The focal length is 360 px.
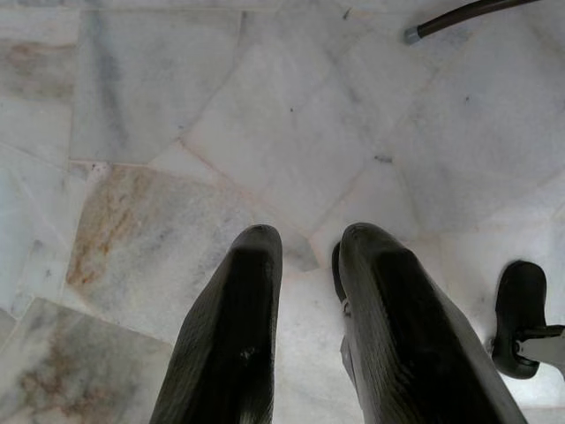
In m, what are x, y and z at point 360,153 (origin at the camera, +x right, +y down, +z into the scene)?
(0.140, -0.108, 0.666)

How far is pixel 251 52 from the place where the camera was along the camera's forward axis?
70.0 cm

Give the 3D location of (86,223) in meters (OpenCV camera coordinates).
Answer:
(-0.409, 0.026, 0.736)

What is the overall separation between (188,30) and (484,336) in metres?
0.80

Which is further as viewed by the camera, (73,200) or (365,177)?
(73,200)

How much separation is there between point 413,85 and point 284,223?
34.9cm

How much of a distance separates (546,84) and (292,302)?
1.975 feet

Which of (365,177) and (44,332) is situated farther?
(44,332)

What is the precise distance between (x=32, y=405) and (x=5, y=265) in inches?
11.59

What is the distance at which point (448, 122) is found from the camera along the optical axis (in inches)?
25.64

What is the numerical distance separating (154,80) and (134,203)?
0.824ft

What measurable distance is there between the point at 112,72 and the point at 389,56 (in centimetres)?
55.5

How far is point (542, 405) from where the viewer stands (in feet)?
2.04

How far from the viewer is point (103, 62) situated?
29.19 inches

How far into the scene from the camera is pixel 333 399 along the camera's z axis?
660mm

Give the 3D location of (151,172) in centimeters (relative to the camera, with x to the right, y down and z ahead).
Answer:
(-26.8, -7.7, 71.8)

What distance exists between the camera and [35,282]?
748 millimetres

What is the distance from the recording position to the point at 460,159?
0.65m

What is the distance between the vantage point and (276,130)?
68.8 cm

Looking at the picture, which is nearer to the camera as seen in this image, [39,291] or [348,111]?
[348,111]

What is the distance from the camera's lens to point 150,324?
0.71m
